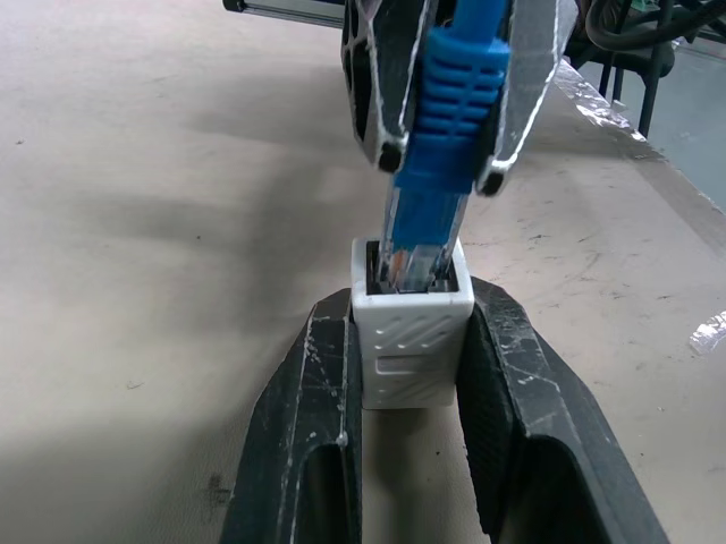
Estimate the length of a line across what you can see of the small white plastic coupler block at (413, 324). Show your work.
Actual size: about 1.9 cm
Edges: (356, 324), (466, 324)
Size in the image = 466 - 356 = 110 px
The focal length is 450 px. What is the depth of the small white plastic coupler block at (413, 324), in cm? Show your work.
Depth = focal length * actual size / size in the image = 450 * 1.9 / 110 = 7.8 cm
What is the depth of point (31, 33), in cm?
18.9
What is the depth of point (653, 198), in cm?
15.9
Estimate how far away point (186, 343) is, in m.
0.096
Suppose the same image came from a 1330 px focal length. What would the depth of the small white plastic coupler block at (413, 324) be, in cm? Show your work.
Depth = focal length * actual size / size in the image = 1330 * 1.9 / 110 = 23.0 cm
